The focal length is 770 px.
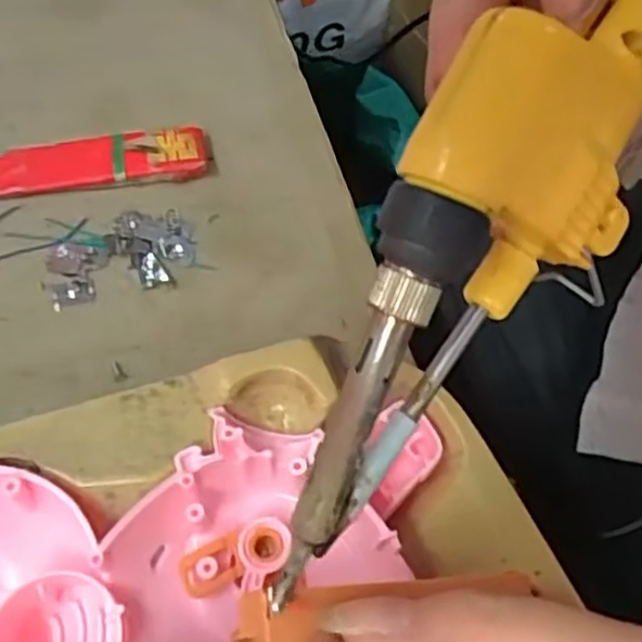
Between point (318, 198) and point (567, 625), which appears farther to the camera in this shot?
point (318, 198)

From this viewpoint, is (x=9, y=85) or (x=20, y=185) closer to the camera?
(x=20, y=185)

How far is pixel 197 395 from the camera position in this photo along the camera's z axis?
0.657 ft

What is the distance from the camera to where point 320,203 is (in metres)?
0.294

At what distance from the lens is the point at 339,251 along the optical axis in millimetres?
285

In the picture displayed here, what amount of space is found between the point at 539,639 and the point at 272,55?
0.268m

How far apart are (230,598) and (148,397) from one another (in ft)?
0.176

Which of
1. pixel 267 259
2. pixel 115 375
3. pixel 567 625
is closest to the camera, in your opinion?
pixel 567 625

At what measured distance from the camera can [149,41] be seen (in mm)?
328

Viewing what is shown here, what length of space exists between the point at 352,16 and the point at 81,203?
0.610 m

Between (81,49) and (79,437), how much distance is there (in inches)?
8.00

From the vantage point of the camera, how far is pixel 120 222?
28.2cm

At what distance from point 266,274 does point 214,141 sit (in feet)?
0.223

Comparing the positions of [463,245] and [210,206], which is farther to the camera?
[210,206]

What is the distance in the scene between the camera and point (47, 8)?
342 millimetres

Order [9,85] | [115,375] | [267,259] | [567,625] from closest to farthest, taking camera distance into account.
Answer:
[567,625] < [115,375] < [267,259] < [9,85]

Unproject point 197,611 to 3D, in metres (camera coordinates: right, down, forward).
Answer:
(-0.030, 0.071, 0.194)

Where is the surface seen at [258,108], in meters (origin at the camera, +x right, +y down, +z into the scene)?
(-0.026, -0.089, 0.315)

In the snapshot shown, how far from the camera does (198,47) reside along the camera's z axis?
13.00 inches

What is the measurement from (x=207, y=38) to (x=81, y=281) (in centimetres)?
13.3

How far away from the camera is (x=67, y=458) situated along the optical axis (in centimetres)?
19.2

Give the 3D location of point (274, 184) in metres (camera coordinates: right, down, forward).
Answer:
(-0.018, -0.054, 0.300)

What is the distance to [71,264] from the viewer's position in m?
0.273
